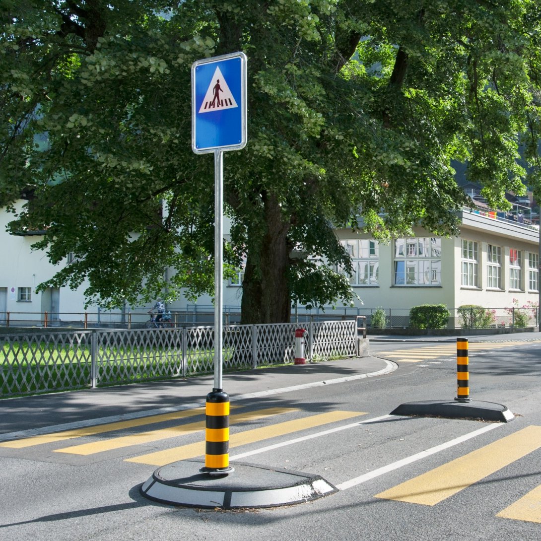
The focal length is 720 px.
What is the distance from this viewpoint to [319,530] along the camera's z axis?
503 centimetres

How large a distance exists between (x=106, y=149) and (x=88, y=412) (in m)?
4.72

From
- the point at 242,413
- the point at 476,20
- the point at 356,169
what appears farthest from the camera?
the point at 356,169

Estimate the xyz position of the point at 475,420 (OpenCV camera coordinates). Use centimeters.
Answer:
(277, 203, 973)

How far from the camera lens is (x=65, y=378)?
44.3 ft

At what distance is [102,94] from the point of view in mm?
13508

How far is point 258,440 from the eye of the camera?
835cm

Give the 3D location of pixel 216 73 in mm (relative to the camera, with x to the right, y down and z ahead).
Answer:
(-476, -1725, 6293)

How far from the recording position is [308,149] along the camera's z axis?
49.1 feet

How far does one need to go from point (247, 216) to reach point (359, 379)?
16.1 feet

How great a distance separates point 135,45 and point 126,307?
33911 millimetres

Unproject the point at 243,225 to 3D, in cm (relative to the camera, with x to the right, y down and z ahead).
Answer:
(-70, -117, 1853)

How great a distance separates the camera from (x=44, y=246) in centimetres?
2094

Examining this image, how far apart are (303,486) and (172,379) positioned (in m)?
9.77

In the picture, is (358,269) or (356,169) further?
(358,269)

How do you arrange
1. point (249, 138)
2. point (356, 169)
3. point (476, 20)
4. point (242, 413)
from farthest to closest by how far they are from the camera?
point (356, 169), point (476, 20), point (249, 138), point (242, 413)

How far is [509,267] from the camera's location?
4650 cm

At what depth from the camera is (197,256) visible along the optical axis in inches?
861

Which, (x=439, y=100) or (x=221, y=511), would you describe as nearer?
(x=221, y=511)

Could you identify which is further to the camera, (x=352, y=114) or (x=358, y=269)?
(x=358, y=269)

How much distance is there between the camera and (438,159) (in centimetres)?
2114

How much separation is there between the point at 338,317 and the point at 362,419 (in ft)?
90.6

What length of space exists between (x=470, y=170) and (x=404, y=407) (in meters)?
13.9
